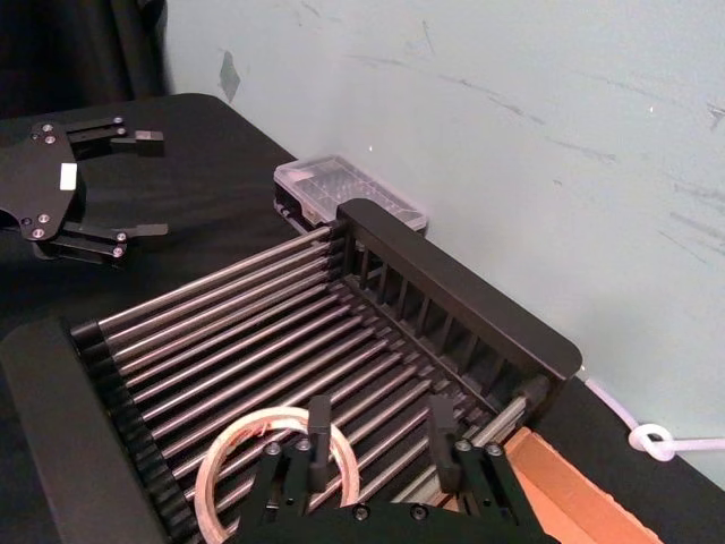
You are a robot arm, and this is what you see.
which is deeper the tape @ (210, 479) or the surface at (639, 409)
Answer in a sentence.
Between the tape @ (210, 479) and the surface at (639, 409), the greater distance from the camera belongs to the surface at (639, 409).

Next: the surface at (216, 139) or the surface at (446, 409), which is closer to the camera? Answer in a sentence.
The nearer to the camera, of the surface at (216, 139) and the surface at (446, 409), is the surface at (446, 409).

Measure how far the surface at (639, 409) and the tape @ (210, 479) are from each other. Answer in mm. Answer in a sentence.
Measured point to point, the surface at (639, 409) and the tape @ (210, 479) are 309 mm apart.

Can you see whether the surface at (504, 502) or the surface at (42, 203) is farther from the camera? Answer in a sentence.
Of the surface at (504, 502) and the surface at (42, 203), the more distant from the viewpoint is the surface at (42, 203).

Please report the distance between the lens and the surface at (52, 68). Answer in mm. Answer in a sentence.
The surface at (52, 68) has a depth from the camera of 751 mm.

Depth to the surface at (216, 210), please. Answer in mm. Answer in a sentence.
Seen from the camera, the surface at (216, 210) lies at a depth of 502 mm.

